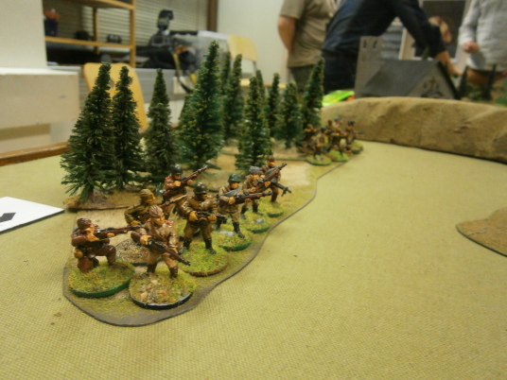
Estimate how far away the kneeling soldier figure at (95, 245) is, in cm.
15.9
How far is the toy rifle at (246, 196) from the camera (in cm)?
20.0
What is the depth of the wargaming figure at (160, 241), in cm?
14.9
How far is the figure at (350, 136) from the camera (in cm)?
39.0
